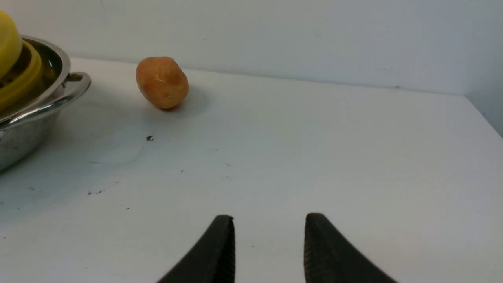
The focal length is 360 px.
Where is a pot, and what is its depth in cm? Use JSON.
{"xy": [46, 106], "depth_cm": 31.5}
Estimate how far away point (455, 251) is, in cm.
30.9
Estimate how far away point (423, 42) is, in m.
0.53
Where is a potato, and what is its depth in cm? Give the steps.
Pixel: (162, 82)
Opposite edges: (144, 58), (179, 105)
Size in pixels = √((179 - 144)² + (105 - 58)²) = 59 px
True size ≈ 7.4 cm
Depth = focal length · true size / size in pixels = 360 · 7.4 / 59 = 45.2 cm
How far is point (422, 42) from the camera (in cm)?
52.5
